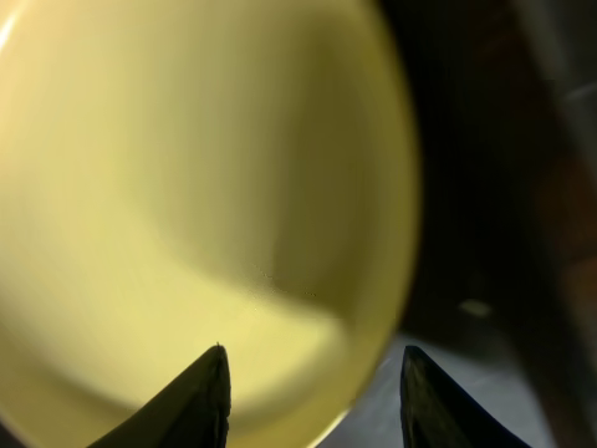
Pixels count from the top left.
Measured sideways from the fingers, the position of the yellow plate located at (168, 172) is 2 in left.
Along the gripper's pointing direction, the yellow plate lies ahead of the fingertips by 2 in.
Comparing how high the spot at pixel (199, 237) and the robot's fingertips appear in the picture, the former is higher.
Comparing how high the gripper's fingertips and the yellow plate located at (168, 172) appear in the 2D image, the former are lower.
